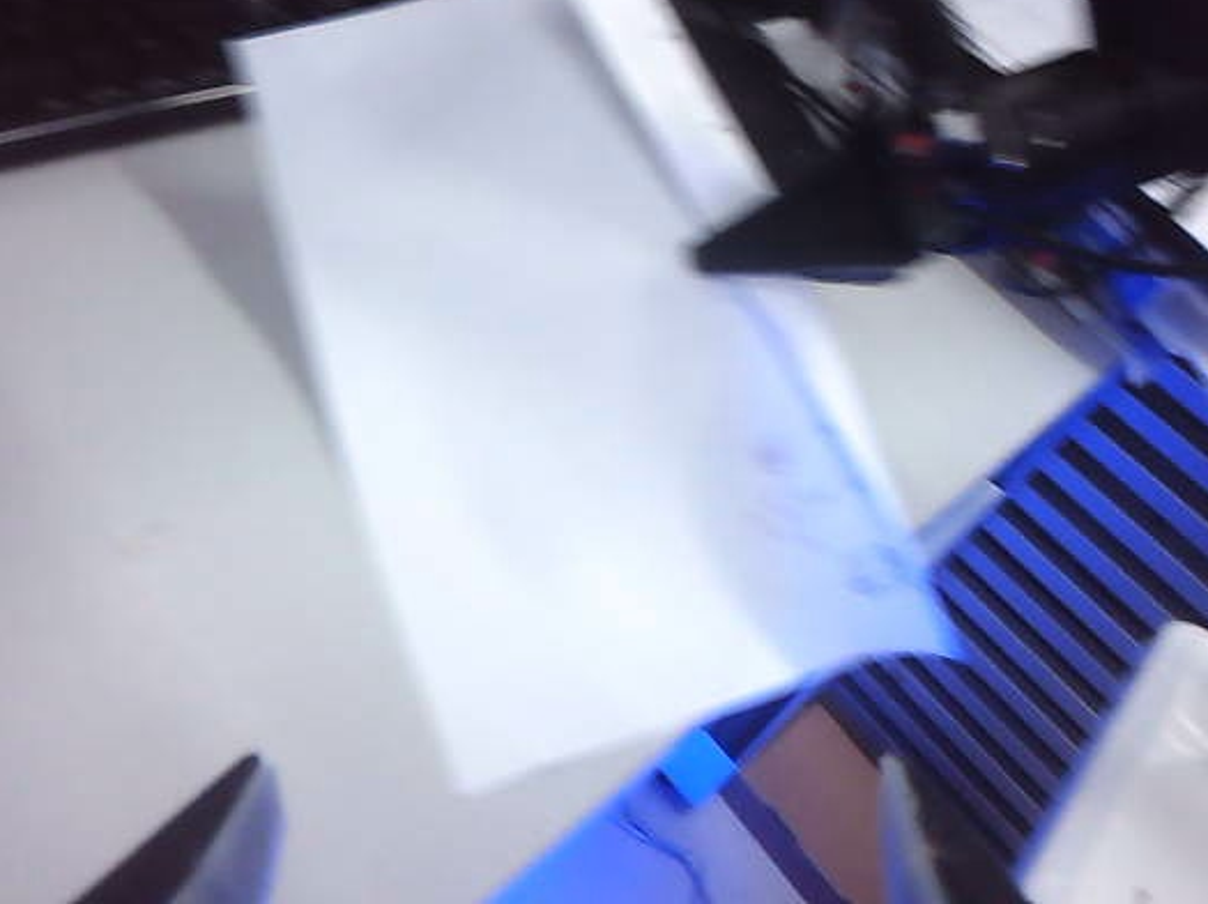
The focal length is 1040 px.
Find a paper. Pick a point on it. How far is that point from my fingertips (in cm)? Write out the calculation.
Where the fingertips would meet: at (573, 773), depth: about 9.5 cm
Paper: at (544, 424), depth: about 37.7 cm
Forward = object depth - fingertip depth = 37.7 - 9.5 = 28.2 cm
Right of the fingertips: about -3.8 cm
Down from the fingertips: about -1.3 cm
Total distance = sqrt(forward^2 + right^2 + down^2) = sqrt(28.2^2 + (-3.8)^2 + (-1.3)^2) = 28.5 cm
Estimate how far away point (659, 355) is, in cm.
38.4
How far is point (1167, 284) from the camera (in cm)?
67.0
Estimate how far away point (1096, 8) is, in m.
0.36
